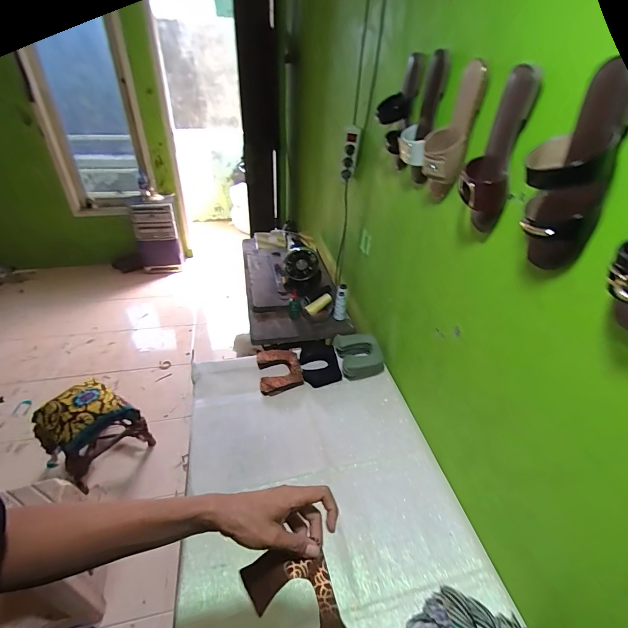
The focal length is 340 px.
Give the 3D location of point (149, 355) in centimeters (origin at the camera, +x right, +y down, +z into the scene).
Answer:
(-105.4, 26.6, 216.3)

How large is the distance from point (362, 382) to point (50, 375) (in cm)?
178.2

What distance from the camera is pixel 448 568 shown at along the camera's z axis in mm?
667

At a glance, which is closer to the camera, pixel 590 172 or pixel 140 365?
pixel 590 172

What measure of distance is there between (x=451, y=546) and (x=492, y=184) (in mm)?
709

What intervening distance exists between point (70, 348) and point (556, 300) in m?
2.406

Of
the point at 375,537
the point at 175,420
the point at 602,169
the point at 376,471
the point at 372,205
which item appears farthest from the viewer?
the point at 175,420

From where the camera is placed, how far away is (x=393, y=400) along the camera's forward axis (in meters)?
1.006

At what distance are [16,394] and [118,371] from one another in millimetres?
473

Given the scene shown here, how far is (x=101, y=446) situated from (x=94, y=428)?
27.3cm

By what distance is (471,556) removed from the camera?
2.262ft

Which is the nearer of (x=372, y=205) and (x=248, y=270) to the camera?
(x=372, y=205)

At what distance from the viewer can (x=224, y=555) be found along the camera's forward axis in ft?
2.177

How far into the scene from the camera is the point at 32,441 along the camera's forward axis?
155.0 centimetres

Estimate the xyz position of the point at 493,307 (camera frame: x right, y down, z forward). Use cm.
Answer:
(33.1, -1.3, 61.9)

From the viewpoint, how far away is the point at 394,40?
84.7 centimetres

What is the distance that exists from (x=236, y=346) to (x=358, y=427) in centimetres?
133.0

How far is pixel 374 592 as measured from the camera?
63.0cm

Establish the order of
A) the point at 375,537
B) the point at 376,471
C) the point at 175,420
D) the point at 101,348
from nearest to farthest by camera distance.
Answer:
1. the point at 375,537
2. the point at 376,471
3. the point at 175,420
4. the point at 101,348

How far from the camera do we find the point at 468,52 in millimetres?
617

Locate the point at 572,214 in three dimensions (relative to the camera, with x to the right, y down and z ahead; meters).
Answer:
(0.313, -0.121, 0.408)

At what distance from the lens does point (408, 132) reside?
30.11 inches
